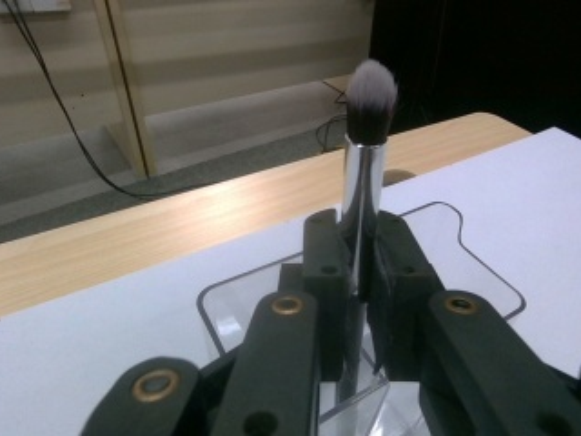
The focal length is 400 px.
**Question:** What distance is point (166, 224) from the camera at?
[A] 18.2 centimeters [B] 67.7 centimeters [C] 9.5 centimeters [D] 35.1 centimeters
**Answer:** [D]

**Question:** Figure out the depth difference between point (469, 260) and the closer makeup brush seen at (362, 164)
[A] 20.3 centimeters [B] 10.3 centimeters [C] 39.9 centimeters
**Answer:** [B]

**Question:** How long would a straight line from point (418, 64) to the makeup brush seen at (362, 164) be?
[A] 141.8 centimeters [B] 295.0 centimeters
**Answer:** [A]

**Question:** What depth would a depth sensor at the camera report for point (427, 175)?
[A] 80.0 centimeters [B] 39.3 centimeters
**Answer:** [B]

**Question:** Guess how far point (418, 64) is from the lens.
[A] 72.7 centimeters [B] 243.7 centimeters [C] 446.3 centimeters [D] 133.1 centimeters
**Answer:** [D]

**Question:** Depth to point (276, 68), please.
[A] 55.7 centimeters [B] 78.4 centimeters [C] 110.2 centimeters [D] 155.0 centimeters
**Answer:** [D]

**Question:** Say whether point (431, 355) is located less than 10 centimeters from the camera that shot this.
[A] No [B] Yes
**Answer:** [B]

